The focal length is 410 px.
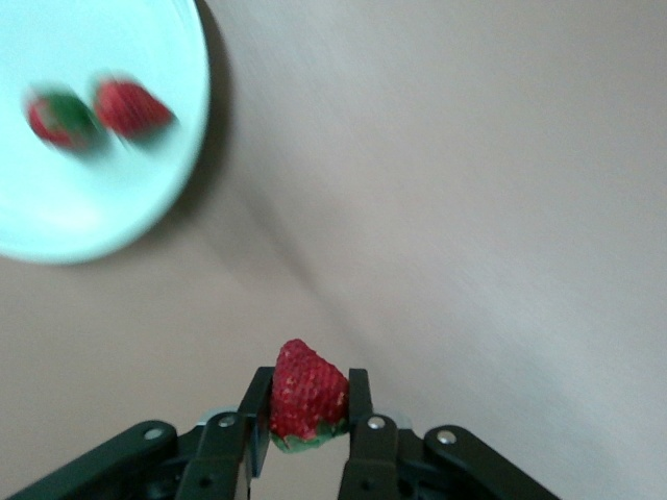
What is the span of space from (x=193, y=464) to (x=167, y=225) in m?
0.178

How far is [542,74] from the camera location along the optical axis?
0.212m

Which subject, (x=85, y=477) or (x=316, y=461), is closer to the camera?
(x=85, y=477)

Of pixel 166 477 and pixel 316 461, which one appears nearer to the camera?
pixel 166 477

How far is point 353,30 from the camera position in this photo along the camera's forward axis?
0.216 meters

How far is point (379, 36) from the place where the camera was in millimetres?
216

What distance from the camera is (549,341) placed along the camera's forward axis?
0.776 feet

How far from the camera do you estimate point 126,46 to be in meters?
0.224

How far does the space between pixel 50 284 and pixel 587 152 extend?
331mm

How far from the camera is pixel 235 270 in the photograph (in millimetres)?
245

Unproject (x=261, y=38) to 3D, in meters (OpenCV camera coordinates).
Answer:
(-0.042, -0.119, 0.221)

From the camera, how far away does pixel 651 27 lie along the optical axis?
205 millimetres

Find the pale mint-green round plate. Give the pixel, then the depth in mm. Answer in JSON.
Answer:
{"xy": [155, 198], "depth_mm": 224}

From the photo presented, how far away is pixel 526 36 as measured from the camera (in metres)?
0.210

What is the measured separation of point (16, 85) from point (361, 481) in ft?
0.931

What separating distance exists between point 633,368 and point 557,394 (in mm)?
45

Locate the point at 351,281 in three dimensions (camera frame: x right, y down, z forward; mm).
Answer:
(9, 16, 240)

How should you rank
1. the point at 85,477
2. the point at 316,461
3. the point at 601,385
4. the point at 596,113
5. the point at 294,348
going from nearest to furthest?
the point at 85,477
the point at 294,348
the point at 596,113
the point at 601,385
the point at 316,461
